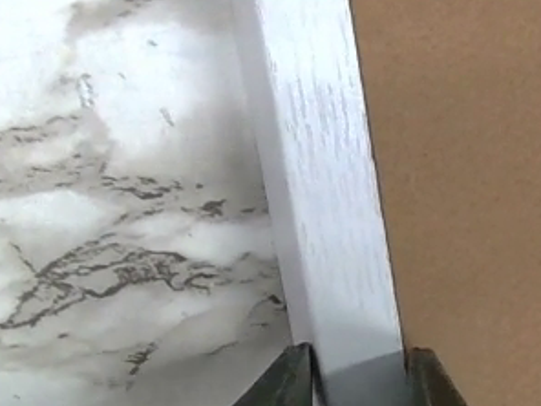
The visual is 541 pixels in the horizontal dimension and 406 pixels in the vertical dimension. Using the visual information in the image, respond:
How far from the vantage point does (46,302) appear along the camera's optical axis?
0.509ft

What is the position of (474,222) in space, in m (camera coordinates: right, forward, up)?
(0.045, 0.154, -0.004)

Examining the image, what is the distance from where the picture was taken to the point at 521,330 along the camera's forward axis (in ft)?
0.516

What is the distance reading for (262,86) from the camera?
146 mm

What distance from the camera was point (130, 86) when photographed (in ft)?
0.516

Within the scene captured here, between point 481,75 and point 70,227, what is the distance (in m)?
0.092

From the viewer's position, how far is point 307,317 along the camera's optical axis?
0.145 m

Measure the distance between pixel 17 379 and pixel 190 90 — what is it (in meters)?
0.070

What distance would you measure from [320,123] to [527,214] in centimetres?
5.3

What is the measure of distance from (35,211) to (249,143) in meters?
0.046

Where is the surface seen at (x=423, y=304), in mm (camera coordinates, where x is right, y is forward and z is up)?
(33, 153, -22)

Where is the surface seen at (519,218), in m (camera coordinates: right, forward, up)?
(0.056, 0.156, -0.003)

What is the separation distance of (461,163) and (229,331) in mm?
63

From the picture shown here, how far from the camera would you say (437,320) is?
154 mm

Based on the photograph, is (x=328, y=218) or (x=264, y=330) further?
(x=264, y=330)

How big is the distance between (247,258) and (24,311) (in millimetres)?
46

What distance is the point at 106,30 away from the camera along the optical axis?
0.156 m

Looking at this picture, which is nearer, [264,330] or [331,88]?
[331,88]

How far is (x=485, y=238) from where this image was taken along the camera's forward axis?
0.155 m

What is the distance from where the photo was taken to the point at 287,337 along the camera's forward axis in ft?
0.536
